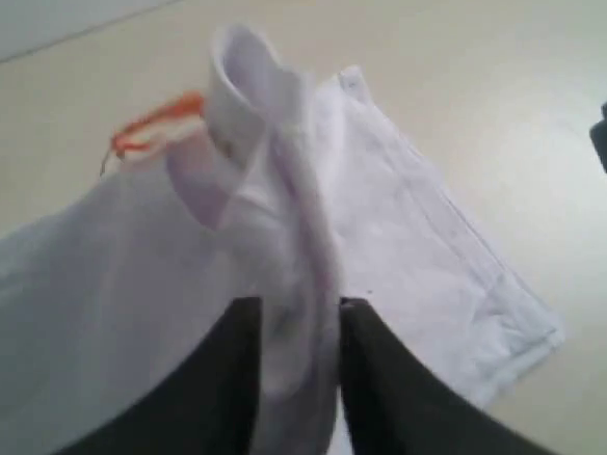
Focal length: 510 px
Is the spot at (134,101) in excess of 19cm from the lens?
yes
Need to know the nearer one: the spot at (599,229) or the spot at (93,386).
the spot at (93,386)
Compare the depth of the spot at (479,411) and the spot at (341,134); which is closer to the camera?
the spot at (479,411)
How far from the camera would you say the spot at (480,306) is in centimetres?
approx. 32.6cm
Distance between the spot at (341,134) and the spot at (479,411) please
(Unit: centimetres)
approx. 29.6cm
